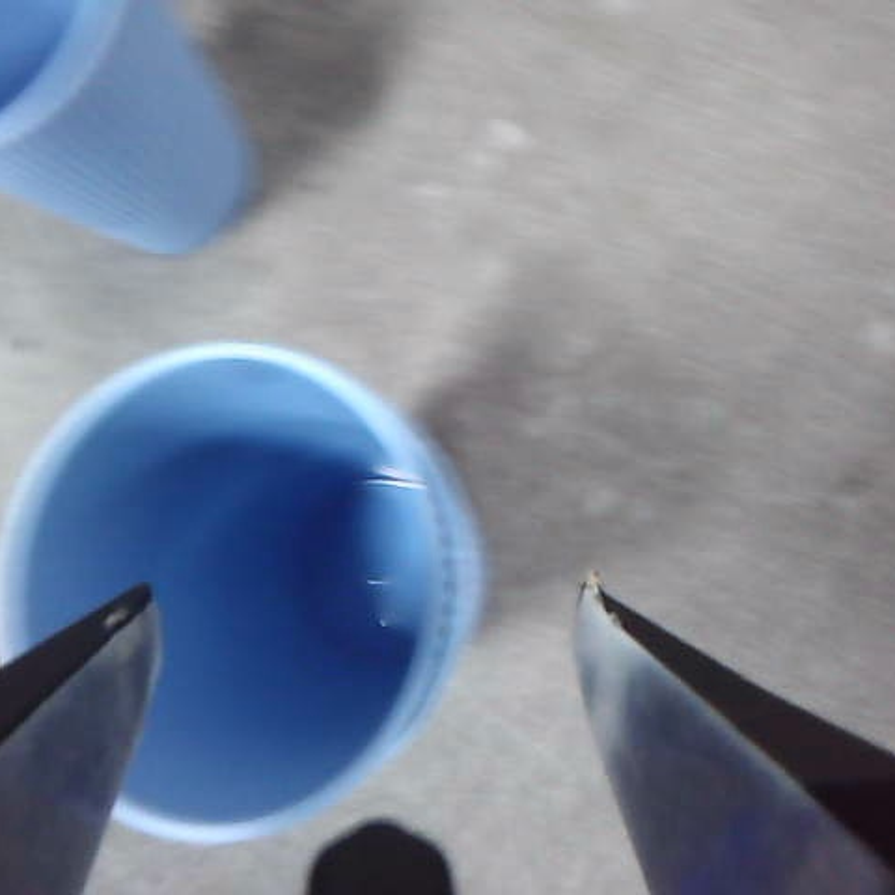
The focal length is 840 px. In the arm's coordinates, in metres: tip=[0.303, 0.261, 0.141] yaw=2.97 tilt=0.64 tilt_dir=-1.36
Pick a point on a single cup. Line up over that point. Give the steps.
Single cup: pixel (36, 114)
Going straight down, the gripper lands at: (473, 617)
Gap right in the picture ≈ -0.087 m
Gap up in the picture ≈ 0.114 m
Picture right, in the arm's axes = (cos(yaw), sin(yaw)) = (cos(2.97), sin(2.97)) = (-0.985, 0.171)
Picture up, in the arm's axes = (-sin(yaw), cos(yaw)) = (-0.171, -0.985)
Move = gap right * picture right + gap up * picture up = -0.087 * (-0.985, 0.171) + 0.114 * (-0.171, -0.985) = (0.066, -0.127) m
New position = tip + move = (0.303, 0.261) + (0.066, -0.127) = (0.369, 0.134) m
Length of the move = sqrt(0.066^2 + (-0.127)^2) = 0.143 m
Lined up before the move (within 0.02 m)? 0.143 >= 0.02, so no
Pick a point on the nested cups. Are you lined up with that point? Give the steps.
Nested cups: pixel (220, 562)
Going straight down, the gripper lands at: (473, 617)
Gap right in the picture ≈ -0.053 m
Gap up in the picture ≈ 0.012 m
Picture right, in the arm's axes = (cos(yaw), sin(yaw)) = (cos(2.97), sin(2.97)) = (-0.985, 0.171)
Picture up, in the arm's axes = (-sin(yaw), cos(yaw)) = (-0.171, -0.985)
Move = gap right * picture right + gap up * picture up = -0.053 * (-0.985, 0.171) + 0.012 * (-0.171, -0.985) = (0.050, -0.021) m
New position = tip + move = (0.303, 0.261) + (0.050, -0.021) = (0.353, 0.240) m
Length of the move = sqrt(0.050^2 + (-0.021)^2) = 0.054 m
Lined up (within 0.02 m)? 0.054 >= 0.02, so no
